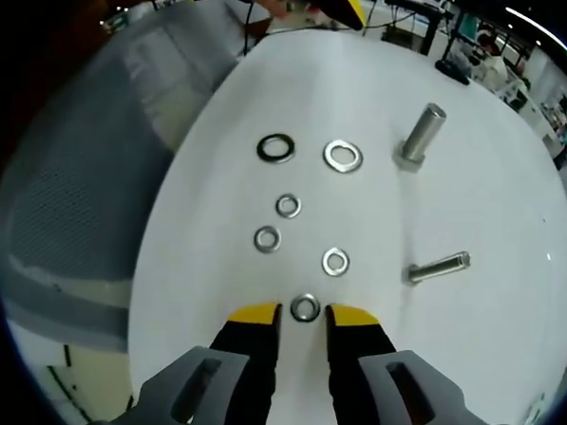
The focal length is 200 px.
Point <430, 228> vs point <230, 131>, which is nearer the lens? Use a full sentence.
Measured from the camera, the closer of point <430, 228> and point <230, 131> is point <430, 228>.
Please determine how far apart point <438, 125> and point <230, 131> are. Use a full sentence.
As the crow flies, point <438, 125> to point <230, 131> is 0.188 m.
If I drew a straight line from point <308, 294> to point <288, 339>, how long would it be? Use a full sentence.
The Euclidean distance from point <308, 294> to point <288, 339> measures 0.033 m.
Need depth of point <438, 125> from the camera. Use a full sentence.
Point <438, 125> is at a depth of 0.110 m.
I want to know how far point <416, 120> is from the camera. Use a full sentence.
Measured from the camera, point <416, 120> is 0.187 m away.
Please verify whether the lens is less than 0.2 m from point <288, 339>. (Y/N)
Y
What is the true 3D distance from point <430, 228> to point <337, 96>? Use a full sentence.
The segment joining point <430, 228> and point <337, 96> has a length of 0.176 m.
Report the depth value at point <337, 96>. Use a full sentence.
Point <337, 96> appears at a camera distance of 0.204 m.
